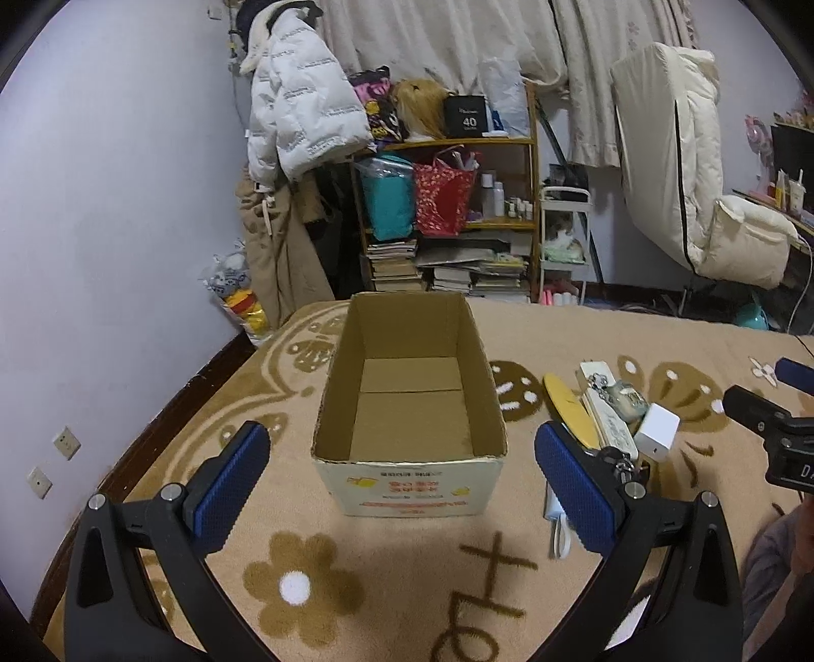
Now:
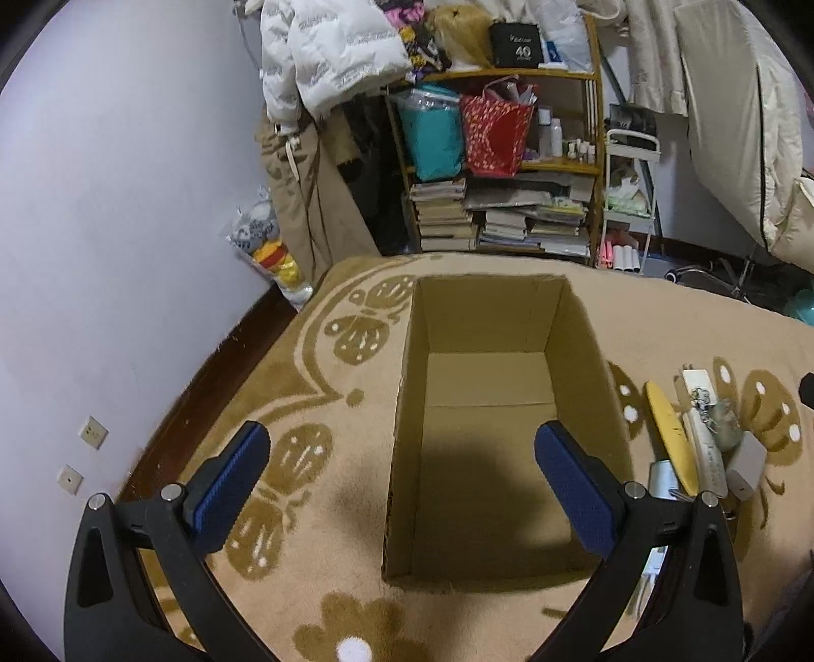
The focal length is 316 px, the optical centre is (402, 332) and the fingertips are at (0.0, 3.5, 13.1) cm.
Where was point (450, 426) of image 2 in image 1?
[379, 406]
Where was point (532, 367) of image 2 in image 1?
[447, 366]
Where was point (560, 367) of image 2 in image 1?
[464, 364]
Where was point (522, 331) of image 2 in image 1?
[437, 340]
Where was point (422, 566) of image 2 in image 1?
[352, 505]
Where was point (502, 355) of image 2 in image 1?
[423, 360]
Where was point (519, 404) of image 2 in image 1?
[435, 390]
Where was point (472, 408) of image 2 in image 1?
[396, 393]
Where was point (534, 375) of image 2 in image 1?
[448, 371]
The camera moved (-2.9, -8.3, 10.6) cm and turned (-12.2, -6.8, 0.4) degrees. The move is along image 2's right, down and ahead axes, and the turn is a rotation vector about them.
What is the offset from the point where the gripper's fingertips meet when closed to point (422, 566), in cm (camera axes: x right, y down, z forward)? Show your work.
Match in image 1: (352, 505)
Lens distortion: too large to triangulate
Depth ~ 20.0 cm
Right of the camera ~ 1.6 cm
Down from the camera ~ 18.7 cm
From the fingertips = (right, down, depth) - fingertips = (1.6, 18.7, 20.0) - (0.0, 3.5, 13.1) = (1.6, 15.2, 6.9) cm
Between the fingers? no
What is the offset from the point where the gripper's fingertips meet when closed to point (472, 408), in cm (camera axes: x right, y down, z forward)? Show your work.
Match in image 1: (396, 393)
Lens distortion: small
Corrected for the turn = (396, 393) rotated by (12.2, 6.8, -0.4) degrees = (434, 325)
Disparity in y = 325 - 408 = -83 px
Pixels from centre = 325 - 332 = -7 px
Depth = (focal length * move down - pixels from centre * move ahead) / disparity = (316 * (-8.3) - (-7) * 10.6) / (-83) = (-2622.8 - (-74.2)) / (-83) = -2548.6 / (-83) = 30.7 cm
Right of the camera ~ 7.1 cm
Down from the camera ~ 7.6 cm
From the fingertips = (right, down, depth) - fingertips = (7.1, 7.6, 30.7) - (0.0, 3.5, 13.1) = (7.1, 4.1, 17.6) cm
Between the fingers? no
